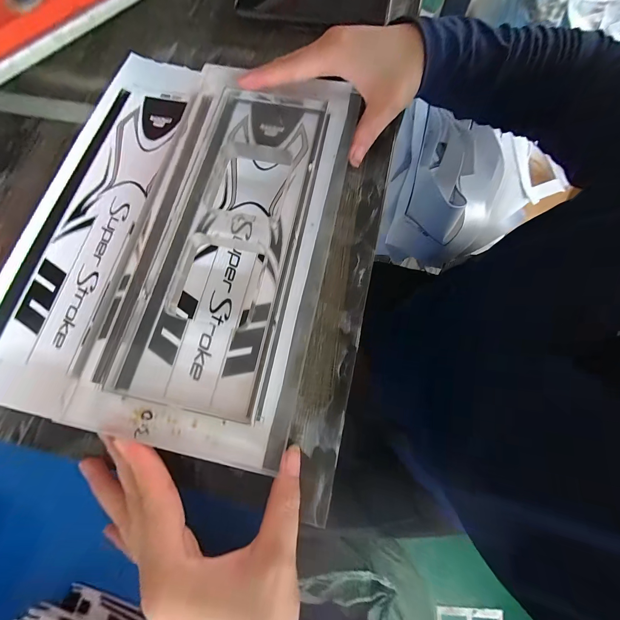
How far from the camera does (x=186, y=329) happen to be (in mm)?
211

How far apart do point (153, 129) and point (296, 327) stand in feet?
0.80

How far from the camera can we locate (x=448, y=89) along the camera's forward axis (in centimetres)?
26.8

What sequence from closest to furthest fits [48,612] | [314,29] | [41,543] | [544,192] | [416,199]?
[48,612] < [41,543] < [314,29] < [416,199] < [544,192]

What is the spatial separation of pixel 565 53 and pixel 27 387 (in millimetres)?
556

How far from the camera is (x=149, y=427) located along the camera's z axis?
0.18 meters

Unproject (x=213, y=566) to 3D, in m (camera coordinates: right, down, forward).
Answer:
(-0.051, 0.135, 0.147)

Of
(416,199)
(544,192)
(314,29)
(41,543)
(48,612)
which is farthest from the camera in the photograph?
(544,192)

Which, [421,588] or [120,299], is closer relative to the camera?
[120,299]

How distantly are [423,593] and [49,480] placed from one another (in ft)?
2.57

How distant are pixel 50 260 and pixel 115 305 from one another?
3.03 inches

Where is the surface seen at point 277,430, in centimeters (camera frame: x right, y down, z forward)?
(-2.2, 8.3, 19.4)

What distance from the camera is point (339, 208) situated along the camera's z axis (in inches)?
9.44

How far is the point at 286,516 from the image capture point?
0.16 m

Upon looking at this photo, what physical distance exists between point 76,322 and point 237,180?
17.6 centimetres

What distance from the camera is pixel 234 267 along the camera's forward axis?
0.756ft

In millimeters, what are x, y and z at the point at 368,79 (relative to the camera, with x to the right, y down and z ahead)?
(48, -192, 234)

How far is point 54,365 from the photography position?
0.691 ft

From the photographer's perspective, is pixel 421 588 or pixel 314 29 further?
pixel 421 588

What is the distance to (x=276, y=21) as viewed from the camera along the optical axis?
29.7cm

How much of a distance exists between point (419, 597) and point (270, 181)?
0.87 meters

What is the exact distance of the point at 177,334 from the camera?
8.27 inches

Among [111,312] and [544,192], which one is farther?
[544,192]
